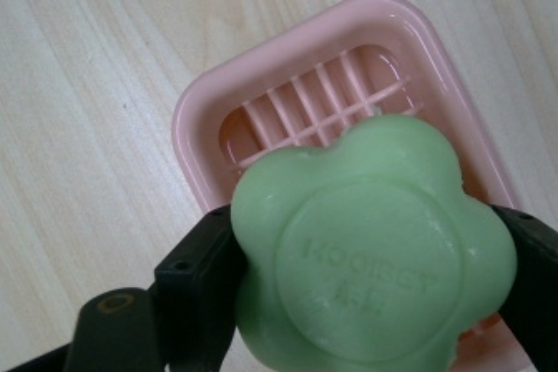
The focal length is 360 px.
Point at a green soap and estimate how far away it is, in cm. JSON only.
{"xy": [381, 253], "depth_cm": 6.7}
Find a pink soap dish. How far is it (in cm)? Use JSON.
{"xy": [304, 87], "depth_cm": 12.3}
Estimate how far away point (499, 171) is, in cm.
10.5
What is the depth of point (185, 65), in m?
0.138
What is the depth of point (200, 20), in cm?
13.7
